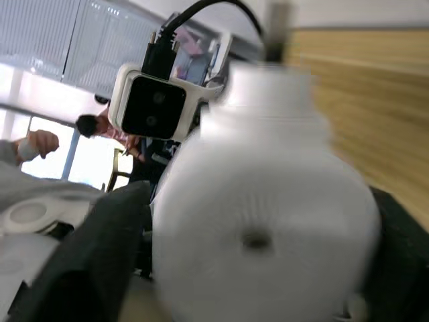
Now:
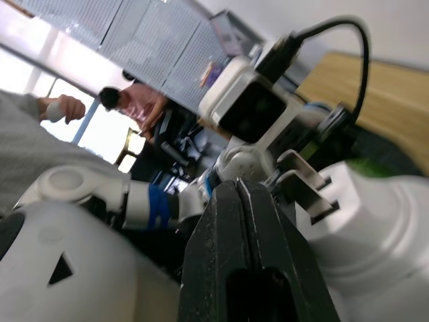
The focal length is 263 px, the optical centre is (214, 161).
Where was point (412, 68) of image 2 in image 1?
[354, 28]
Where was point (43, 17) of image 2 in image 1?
[0, 59]
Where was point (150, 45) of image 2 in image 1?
[113, 64]
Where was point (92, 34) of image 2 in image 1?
[52, 65]
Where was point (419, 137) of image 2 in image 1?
[373, 94]
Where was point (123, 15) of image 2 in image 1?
[79, 40]
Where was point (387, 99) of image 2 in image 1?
[337, 64]
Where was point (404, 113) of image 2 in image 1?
[355, 73]
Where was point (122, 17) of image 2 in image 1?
[78, 42]
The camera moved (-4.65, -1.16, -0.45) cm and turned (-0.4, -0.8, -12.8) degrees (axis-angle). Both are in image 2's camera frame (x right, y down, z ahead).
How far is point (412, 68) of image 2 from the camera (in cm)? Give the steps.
Match in image 1: (354, 28)
Lens distortion: too large to triangulate
Depth by eye ≈ 42.9 cm
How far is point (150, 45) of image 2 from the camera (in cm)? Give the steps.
Match in image 1: (113, 64)
Lens distortion: small
Without the rotation = (113, 64) rotated by (0.4, 0.8, 12.8) degrees = (141, 43)
Shift in x = 141 − 150 = -9 px, too small to triangulate
Depth by eye ≈ 134.0 cm
